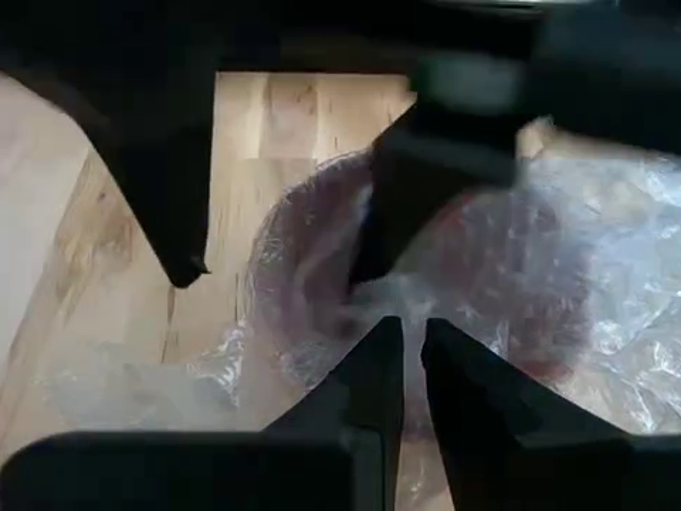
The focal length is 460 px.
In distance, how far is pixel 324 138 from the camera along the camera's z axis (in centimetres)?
27.5

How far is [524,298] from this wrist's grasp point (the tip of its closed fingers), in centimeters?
4.1

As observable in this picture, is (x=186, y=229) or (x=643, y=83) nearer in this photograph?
(x=643, y=83)

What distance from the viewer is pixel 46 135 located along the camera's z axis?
27.1 centimetres

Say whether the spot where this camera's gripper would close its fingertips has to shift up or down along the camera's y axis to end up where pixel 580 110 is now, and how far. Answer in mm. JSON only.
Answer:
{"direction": "up", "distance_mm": 45}

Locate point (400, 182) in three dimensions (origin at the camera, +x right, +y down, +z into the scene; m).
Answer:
(0.015, -0.017, 0.109)

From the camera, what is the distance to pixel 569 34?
72mm

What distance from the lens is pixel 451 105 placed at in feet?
0.302

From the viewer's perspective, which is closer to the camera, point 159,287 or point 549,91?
point 549,91

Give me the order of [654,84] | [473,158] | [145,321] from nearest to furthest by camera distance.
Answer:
[654,84] < [473,158] < [145,321]

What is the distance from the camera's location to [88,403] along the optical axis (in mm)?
189

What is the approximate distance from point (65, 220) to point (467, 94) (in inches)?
8.63

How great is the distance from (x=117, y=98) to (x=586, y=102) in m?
0.108

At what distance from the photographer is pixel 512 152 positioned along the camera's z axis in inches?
3.68

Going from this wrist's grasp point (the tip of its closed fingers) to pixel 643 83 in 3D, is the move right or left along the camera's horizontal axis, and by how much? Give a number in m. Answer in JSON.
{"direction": "right", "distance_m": 0.031}

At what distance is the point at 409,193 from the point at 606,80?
0.049 meters

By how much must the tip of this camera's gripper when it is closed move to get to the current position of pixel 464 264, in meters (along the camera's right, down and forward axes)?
(0.018, -0.017, 0.025)

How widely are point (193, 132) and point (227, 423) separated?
0.377ft

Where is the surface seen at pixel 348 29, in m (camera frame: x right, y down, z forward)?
(0.002, -0.051, 0.103)

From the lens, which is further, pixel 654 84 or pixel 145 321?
pixel 145 321

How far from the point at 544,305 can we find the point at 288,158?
0.177 meters

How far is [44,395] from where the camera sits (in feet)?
0.626

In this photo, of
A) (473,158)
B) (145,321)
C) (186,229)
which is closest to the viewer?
(473,158)

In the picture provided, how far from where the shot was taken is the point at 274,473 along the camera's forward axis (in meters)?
0.035

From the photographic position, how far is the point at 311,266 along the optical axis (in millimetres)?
136

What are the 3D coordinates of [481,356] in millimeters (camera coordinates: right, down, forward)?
(26, 18, 81)

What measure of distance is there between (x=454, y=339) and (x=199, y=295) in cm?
15.3
